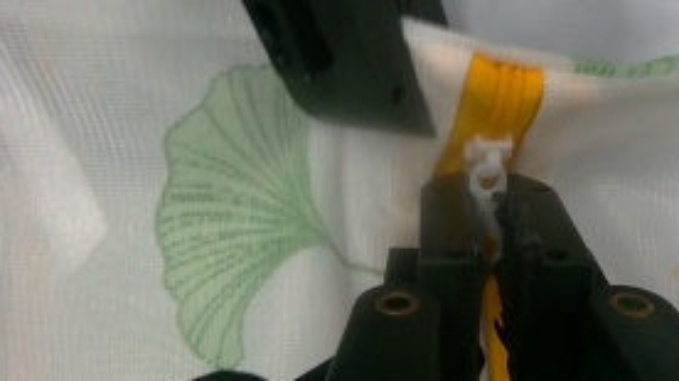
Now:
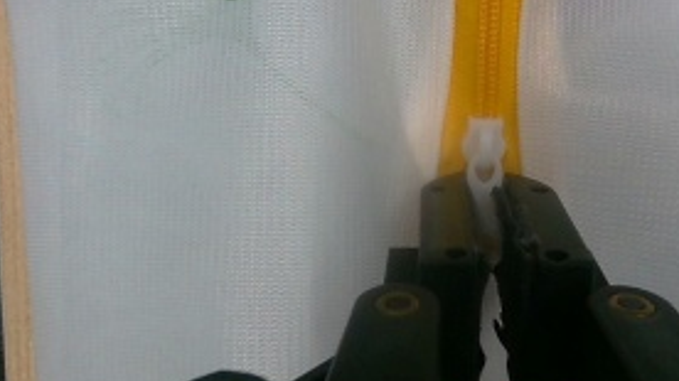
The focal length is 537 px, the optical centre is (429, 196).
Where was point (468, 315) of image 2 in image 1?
on the gripper
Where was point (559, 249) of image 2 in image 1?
on the gripper
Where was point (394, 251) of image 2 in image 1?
on the gripper
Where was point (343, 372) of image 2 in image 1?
on the gripper
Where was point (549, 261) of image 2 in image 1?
on the gripper
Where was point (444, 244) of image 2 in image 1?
on the gripper
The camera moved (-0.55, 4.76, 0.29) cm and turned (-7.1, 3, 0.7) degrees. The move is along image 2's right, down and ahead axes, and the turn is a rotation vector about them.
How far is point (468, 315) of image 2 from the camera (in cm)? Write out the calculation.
In image 1: it moves with the camera, so can't triangulate
Depth ≈ 7.8 cm
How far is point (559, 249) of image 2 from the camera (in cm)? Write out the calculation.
In image 1: it moves with the camera, so can't triangulate
Depth ≈ 7.6 cm
